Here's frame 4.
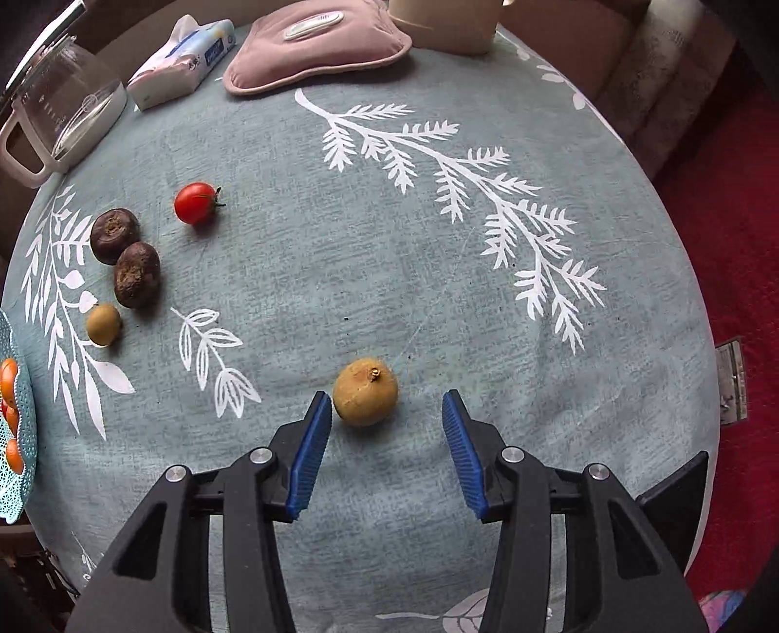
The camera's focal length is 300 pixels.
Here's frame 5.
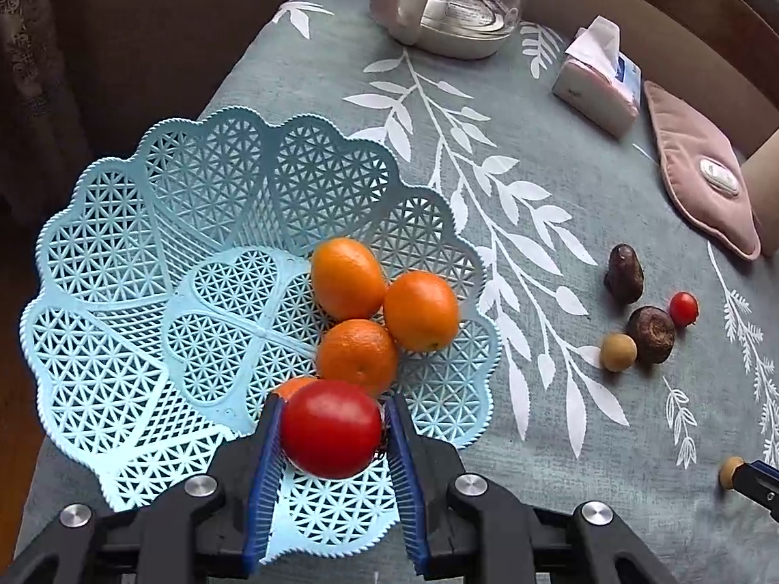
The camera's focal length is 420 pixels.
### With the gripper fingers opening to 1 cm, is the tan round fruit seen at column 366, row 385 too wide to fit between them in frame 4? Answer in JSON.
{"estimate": true}

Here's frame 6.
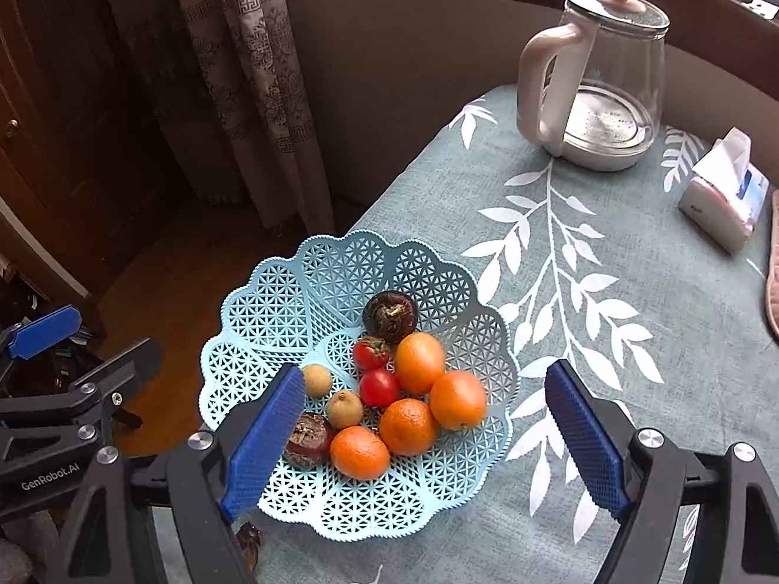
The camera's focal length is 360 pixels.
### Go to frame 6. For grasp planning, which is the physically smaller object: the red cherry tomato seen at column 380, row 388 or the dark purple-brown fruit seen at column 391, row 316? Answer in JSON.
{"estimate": "red cherry tomato"}

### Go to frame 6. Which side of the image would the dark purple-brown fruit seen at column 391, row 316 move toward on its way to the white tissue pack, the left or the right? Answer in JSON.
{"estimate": "right"}

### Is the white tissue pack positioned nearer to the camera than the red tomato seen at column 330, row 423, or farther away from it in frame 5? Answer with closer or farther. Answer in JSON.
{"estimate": "farther"}

